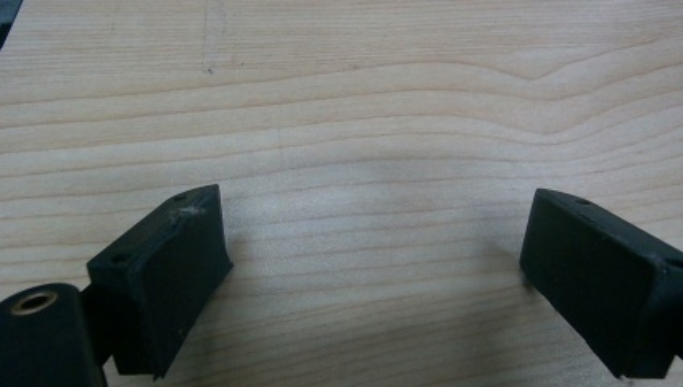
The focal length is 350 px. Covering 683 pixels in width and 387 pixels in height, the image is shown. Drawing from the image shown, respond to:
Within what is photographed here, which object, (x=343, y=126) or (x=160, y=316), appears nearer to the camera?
(x=160, y=316)

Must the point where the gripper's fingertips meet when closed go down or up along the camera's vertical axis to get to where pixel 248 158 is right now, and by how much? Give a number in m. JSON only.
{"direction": "up", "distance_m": 0.019}

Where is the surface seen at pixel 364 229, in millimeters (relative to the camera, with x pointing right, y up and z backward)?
(7, -11, -108)

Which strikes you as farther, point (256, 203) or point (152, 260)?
point (256, 203)

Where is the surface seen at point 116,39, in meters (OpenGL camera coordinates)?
(-0.094, 0.065, -0.145)

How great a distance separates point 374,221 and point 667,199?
9.5 cm

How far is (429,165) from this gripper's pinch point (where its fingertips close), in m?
0.027

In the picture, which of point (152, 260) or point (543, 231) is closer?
point (152, 260)

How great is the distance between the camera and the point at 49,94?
132 mm

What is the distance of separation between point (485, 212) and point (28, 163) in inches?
6.06

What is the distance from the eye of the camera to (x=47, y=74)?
5.37 inches

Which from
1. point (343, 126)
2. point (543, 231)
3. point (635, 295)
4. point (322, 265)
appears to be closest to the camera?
point (635, 295)

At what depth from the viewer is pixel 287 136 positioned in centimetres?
12.4

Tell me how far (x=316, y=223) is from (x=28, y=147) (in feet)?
0.347

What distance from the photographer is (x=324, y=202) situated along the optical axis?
0.369 feet

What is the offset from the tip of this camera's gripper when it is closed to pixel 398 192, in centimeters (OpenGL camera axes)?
(0.9, 0.8, 0.0)

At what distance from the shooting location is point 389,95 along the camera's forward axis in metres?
0.132

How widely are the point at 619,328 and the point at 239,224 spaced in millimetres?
96

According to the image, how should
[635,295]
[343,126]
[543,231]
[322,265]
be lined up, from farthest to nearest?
[343,126] > [322,265] > [543,231] > [635,295]

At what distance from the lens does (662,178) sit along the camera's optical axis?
0.378 ft

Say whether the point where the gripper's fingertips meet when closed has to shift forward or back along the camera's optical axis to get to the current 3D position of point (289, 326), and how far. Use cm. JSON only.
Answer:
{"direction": "back", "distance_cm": 1.8}

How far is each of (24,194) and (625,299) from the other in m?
0.164

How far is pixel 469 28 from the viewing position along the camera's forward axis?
5.81 inches

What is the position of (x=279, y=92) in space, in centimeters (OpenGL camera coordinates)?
(-2.4, 3.8, -13.2)

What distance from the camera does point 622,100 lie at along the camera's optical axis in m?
0.130

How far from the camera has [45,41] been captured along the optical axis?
5.71 inches

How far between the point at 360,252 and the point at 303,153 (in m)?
0.039
